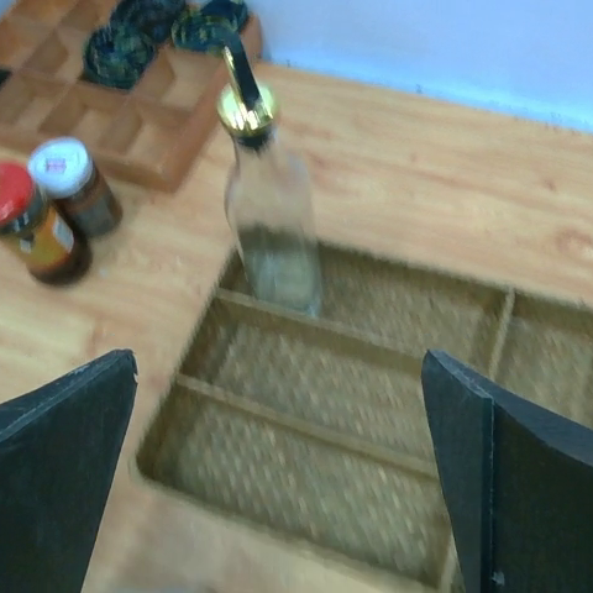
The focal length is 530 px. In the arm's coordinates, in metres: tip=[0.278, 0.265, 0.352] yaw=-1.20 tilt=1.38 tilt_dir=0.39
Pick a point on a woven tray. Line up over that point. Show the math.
Woven tray: at (285, 439)
Spot straight below the gripper: (331, 516)
Offset right in the image: about -0.039 m
Offset up in the image: about 0.063 m
Image right, in the arm's axes = (cos(yaw), sin(yaw)) = (cos(-1.20), sin(-1.20)) = (0.362, -0.932)
Image up, in the arm's axes = (-sin(yaw), cos(yaw)) = (0.932, 0.362)
Move = offset right * image right + offset up * image up = -0.039 * (0.362, -0.932) + 0.063 * (0.932, 0.362) = (0.045, 0.059) m
Goal = tip + move = (0.278, 0.265) + (0.045, 0.059) = (0.323, 0.324) m
Distance to move = sqrt(0.045^2 + 0.059^2) = 0.074 m
Already lined up (within 0.02 m)? 0.074 >= 0.02, so no
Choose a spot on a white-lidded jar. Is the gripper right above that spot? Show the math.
White-lidded jar: at (64, 172)
Spot straight below the gripper: (331, 516)
Offset right in the image: about -0.245 m
Offset up in the image: about 0.295 m
Image right, in the arm's axes = (cos(yaw), sin(yaw)) = (cos(-1.20), sin(-1.20)) = (0.362, -0.932)
Image up, in the arm's axes = (-sin(yaw), cos(yaw)) = (0.932, 0.362)
Move = offset right * image right + offset up * image up = -0.245 * (0.362, -0.932) + 0.295 * (0.932, 0.362) = (0.186, 0.335) m
Goal = tip + move = (0.278, 0.265) + (0.186, 0.335) = (0.464, 0.600) m
Distance to move = sqrt(0.186^2 + 0.335^2) = 0.383 m
Lined up (within 0.02 m)? 0.383 >= 0.02, so no
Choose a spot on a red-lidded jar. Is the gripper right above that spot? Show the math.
Red-lidded jar: at (3, 203)
Spot straight below the gripper: (331, 516)
Offset right in the image: about -0.267 m
Offset up in the image: about 0.230 m
Image right, in the arm's axes = (cos(yaw), sin(yaw)) = (cos(-1.20), sin(-1.20)) = (0.362, -0.932)
Image up, in the arm's axes = (-sin(yaw), cos(yaw)) = (0.932, 0.362)
Move = offset right * image right + offset up * image up = -0.267 * (0.362, -0.932) + 0.230 * (0.932, 0.362) = (0.118, 0.332) m
Goal = tip + move = (0.278, 0.265) + (0.118, 0.332) = (0.396, 0.597) m
Distance to move = sqrt(0.118^2 + 0.332^2) = 0.352 m
Lined up (within 0.02 m)? 0.352 >= 0.02, so no
